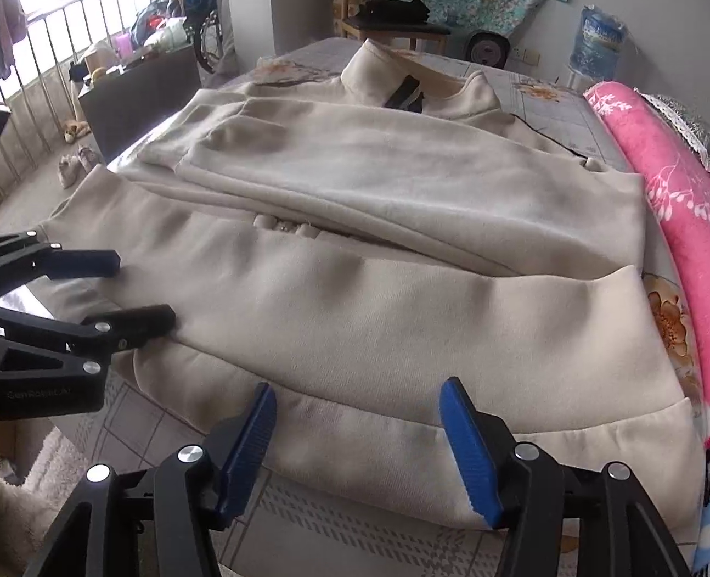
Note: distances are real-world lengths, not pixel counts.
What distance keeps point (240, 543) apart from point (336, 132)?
0.294 metres

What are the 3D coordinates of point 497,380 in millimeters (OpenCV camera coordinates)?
(65, 41, 141)

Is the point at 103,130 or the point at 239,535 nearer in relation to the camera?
the point at 239,535

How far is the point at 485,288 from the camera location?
6.67 inches

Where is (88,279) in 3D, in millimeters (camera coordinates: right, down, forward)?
(-174, -9, 171)

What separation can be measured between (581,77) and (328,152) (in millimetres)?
1705

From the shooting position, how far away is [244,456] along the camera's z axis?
0.078m

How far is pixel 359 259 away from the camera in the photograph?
0.183 meters

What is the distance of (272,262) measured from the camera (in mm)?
178

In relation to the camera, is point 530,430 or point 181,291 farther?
point 181,291

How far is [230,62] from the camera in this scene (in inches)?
58.56

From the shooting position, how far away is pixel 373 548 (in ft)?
0.359

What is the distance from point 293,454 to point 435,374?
2.76 inches

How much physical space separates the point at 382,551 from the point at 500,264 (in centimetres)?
15.6

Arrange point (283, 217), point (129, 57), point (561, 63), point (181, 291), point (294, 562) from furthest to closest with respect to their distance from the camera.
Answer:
point (561, 63) → point (129, 57) → point (283, 217) → point (181, 291) → point (294, 562)

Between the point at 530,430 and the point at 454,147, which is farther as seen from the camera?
the point at 454,147

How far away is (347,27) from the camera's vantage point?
1146 millimetres

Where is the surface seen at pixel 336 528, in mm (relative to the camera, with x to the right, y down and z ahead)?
(-8, 100, 115)

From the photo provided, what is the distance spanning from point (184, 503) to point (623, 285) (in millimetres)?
222

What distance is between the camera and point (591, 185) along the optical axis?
8.79 inches

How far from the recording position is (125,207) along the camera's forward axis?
214mm

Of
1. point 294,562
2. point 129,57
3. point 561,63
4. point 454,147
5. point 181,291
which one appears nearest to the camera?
point 294,562

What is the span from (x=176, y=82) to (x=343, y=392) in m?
1.566
